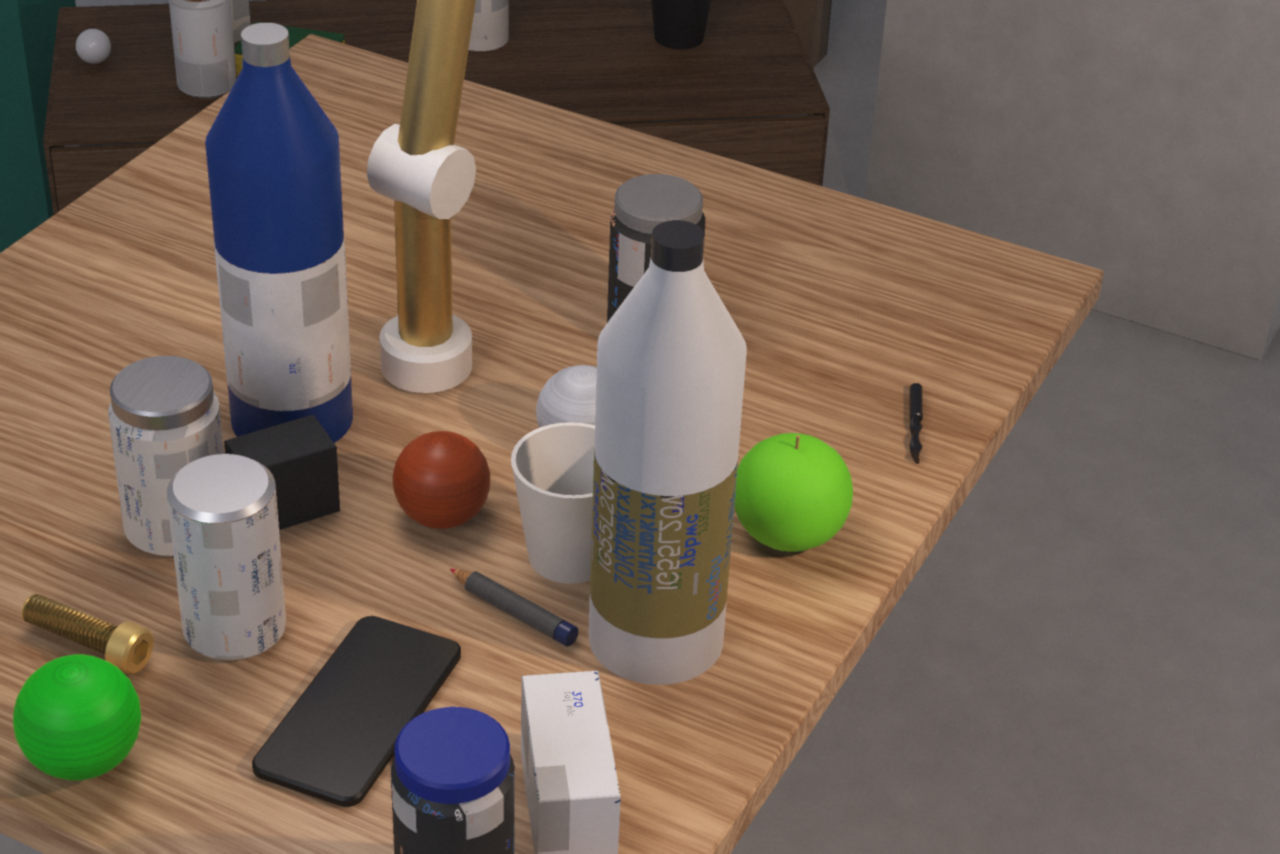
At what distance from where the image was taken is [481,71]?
2661 mm

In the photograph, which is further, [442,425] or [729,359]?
[442,425]

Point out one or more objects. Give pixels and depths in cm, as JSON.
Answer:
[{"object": "bolt", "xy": [92, 632], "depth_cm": 143.0}]

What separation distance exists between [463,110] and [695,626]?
29.21 inches

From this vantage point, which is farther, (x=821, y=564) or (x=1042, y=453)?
(x=1042, y=453)

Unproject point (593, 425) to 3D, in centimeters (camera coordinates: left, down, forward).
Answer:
(3.1, -0.1, 151.7)

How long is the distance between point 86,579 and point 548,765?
389 millimetres

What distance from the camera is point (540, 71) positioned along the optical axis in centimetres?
266.6

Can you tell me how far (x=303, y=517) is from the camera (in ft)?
5.091

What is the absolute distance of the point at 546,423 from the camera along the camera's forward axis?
1591 millimetres

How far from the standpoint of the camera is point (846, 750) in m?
2.605

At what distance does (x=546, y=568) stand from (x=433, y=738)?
0.295 meters

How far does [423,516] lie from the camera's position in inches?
60.03

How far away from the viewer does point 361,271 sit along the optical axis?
5.914ft

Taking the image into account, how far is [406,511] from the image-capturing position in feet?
5.028

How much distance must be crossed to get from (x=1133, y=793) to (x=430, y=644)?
52.84 inches

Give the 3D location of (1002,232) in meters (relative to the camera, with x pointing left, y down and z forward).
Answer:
(-0.533, -0.286, 3.337)
